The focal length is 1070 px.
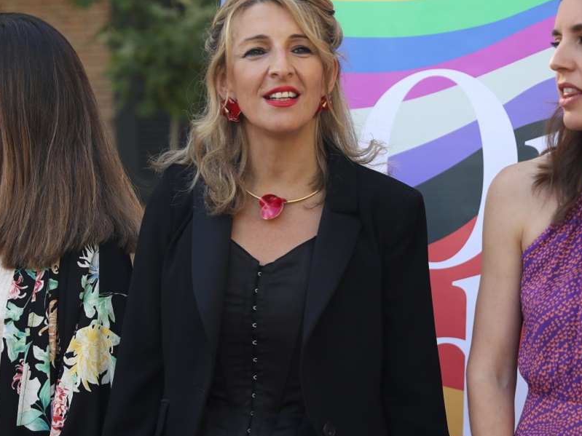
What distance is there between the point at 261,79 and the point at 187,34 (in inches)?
210

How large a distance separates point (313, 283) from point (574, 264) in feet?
1.96

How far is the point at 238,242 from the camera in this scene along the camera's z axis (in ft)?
8.62

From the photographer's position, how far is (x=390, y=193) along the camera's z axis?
2615 millimetres

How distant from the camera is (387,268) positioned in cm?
255

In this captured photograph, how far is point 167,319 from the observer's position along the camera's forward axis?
257 centimetres

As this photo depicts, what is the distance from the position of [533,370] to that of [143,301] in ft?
3.07

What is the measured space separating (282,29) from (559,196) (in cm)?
78

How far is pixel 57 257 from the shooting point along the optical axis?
2.77 m

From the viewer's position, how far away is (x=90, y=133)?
294 cm

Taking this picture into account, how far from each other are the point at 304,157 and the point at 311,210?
0.15 metres

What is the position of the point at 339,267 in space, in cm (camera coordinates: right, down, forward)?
(11, 12, 250)

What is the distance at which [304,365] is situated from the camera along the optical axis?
2.45 m

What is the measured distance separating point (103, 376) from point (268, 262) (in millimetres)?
550

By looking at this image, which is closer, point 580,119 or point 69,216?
point 580,119

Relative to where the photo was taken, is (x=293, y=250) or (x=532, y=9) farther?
(x=532, y=9)

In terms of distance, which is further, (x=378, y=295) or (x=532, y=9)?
(x=532, y=9)

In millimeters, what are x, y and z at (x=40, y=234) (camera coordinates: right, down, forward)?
(-648, 43, 2786)

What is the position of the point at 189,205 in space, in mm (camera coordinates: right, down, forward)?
(-253, -31, 2680)

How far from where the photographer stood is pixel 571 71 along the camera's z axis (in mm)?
2349

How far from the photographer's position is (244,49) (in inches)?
104
